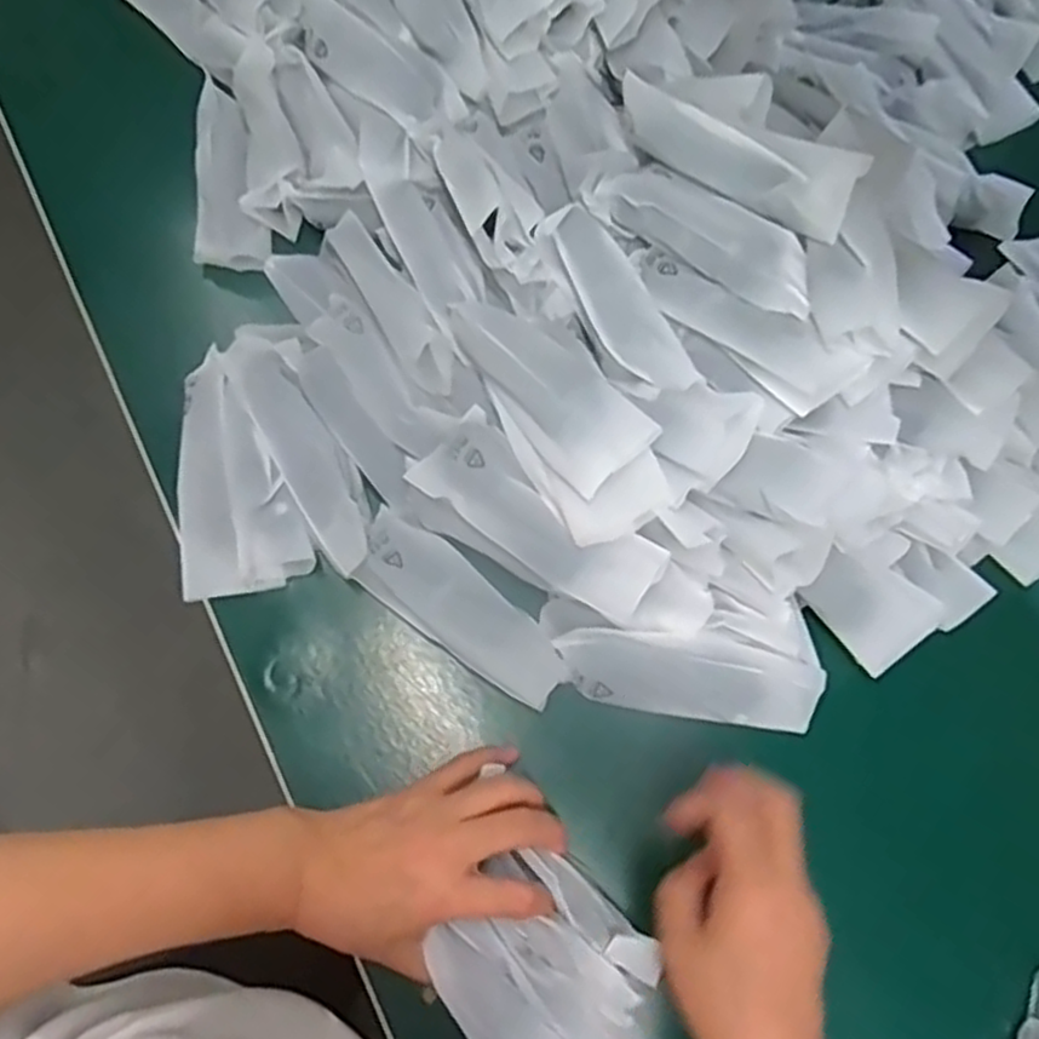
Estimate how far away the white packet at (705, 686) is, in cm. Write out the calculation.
Opposite edges: (555, 648), (824, 688)
Physical size ~ 15.8 cm
Apparent size = sqrt((824 - 555)**2 + (688 - 648)**2) = 272 px
Focal length ~ 840 px
Distance from the camera = focal length * physical size / apparent size = 840 * 15.8 / 272 = 48.8 cm
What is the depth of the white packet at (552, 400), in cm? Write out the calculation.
Opposite edges: (462, 302), (621, 467)
Physical size ~ 13.3 cm
Apparent size = sqrt((621 - 462)**2 + (467 - 302)**2) = 229 px
Distance from the camera = focal length * physical size / apparent size = 840 * 13.3 / 229 = 48.8 cm
